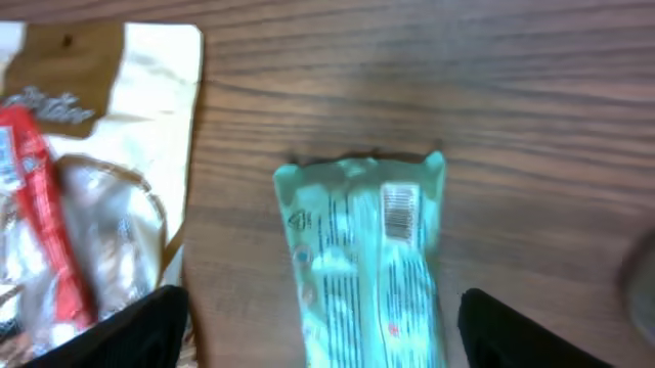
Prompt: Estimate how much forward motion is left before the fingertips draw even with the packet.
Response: ~54 millimeters

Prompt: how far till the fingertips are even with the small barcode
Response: ~57 millimeters

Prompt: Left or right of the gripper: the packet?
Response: Right

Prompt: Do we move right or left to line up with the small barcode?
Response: Right

